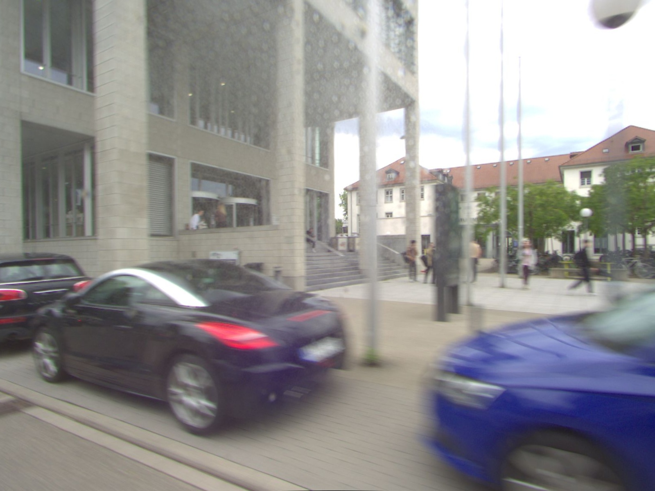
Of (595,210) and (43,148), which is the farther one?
(595,210)

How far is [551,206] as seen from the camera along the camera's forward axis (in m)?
22.7

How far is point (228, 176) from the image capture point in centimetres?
1879

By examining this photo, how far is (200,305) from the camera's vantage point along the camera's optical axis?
3.61 meters

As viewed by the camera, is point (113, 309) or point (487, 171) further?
point (487, 171)

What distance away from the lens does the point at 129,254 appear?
766 centimetres

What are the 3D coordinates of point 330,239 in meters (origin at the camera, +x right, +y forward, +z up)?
(0.16, 24.18, 0.31)

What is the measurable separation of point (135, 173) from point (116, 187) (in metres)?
0.48

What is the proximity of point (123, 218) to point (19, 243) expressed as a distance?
5442 mm

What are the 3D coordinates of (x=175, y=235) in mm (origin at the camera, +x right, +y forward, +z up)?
(-5647, 15023, 355)

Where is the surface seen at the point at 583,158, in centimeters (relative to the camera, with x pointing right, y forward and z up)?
(3180, 4982, 1044)

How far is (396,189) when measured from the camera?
62194 mm

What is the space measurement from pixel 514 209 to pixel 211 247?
16.3m

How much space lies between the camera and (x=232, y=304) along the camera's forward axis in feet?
12.1

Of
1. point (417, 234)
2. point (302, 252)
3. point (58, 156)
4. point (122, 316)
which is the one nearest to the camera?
point (122, 316)

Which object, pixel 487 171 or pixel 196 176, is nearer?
pixel 196 176

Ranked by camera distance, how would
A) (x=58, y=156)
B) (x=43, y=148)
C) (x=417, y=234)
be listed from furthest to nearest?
(x=417, y=234)
(x=58, y=156)
(x=43, y=148)

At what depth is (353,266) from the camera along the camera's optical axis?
17689 mm

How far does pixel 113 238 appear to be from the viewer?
757 cm

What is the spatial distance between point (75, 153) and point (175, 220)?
391 cm

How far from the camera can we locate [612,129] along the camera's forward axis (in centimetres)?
376

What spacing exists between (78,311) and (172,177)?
38.4 ft

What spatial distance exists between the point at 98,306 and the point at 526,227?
22.2 meters
